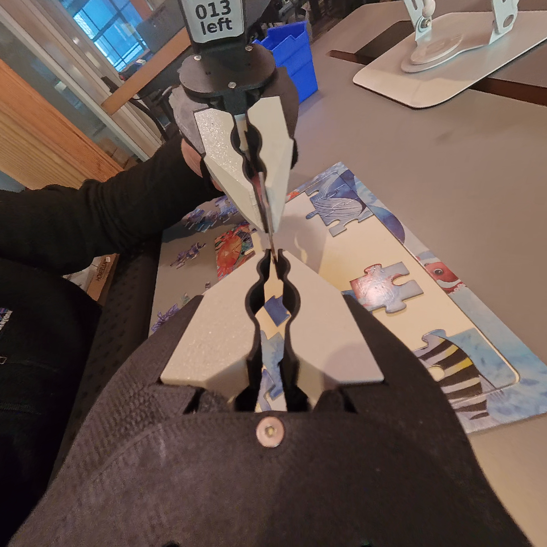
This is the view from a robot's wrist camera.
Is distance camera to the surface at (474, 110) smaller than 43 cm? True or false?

true

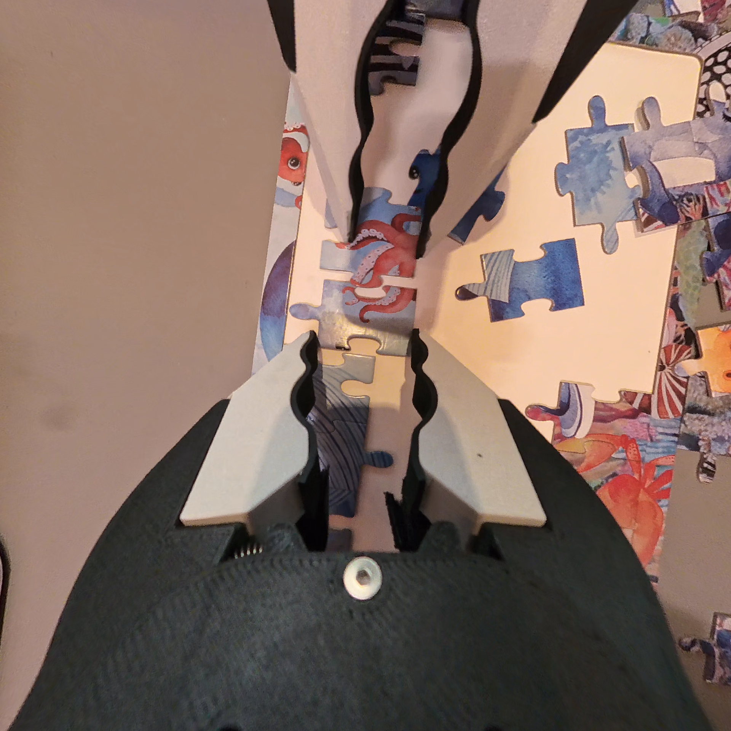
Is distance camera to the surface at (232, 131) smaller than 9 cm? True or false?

false

